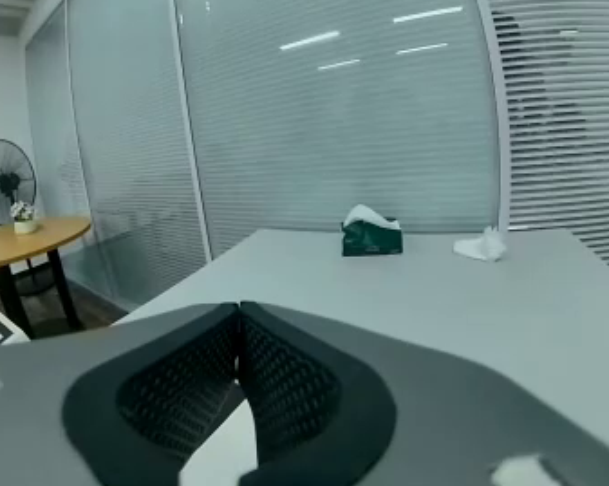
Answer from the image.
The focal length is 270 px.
- Euclidean distance the fan at (0, 181) to pixel (28, 8) (centimeters): 166.3
- pixel (20, 224) depth estimate (centimeters): 100.4
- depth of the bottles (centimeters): can't see any bottles
